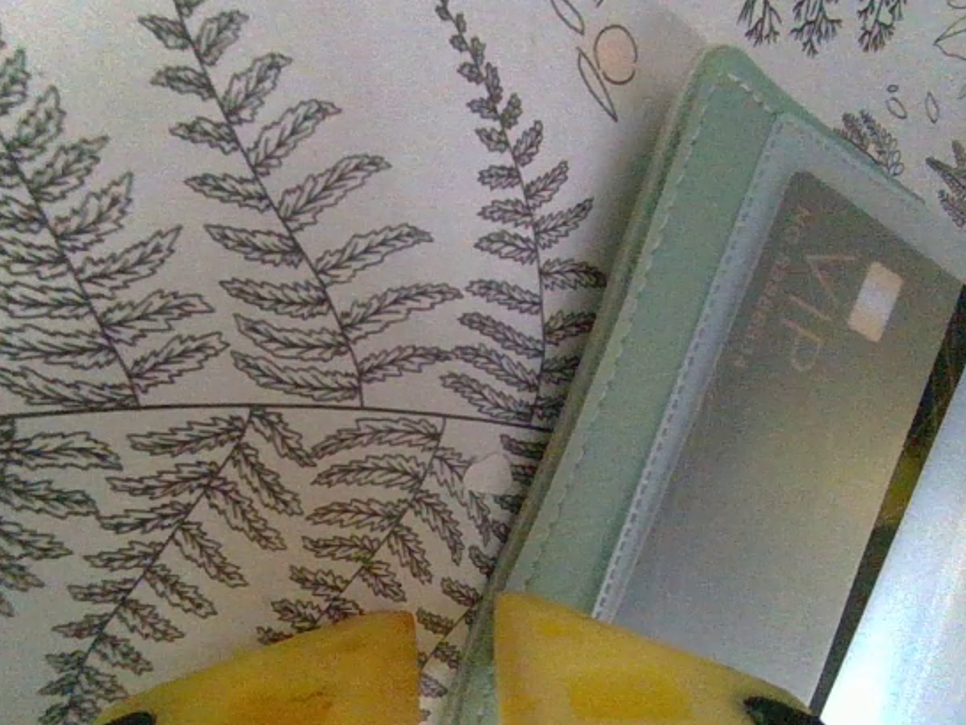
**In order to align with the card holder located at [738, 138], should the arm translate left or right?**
right

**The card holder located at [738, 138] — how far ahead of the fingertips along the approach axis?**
0.03 metres

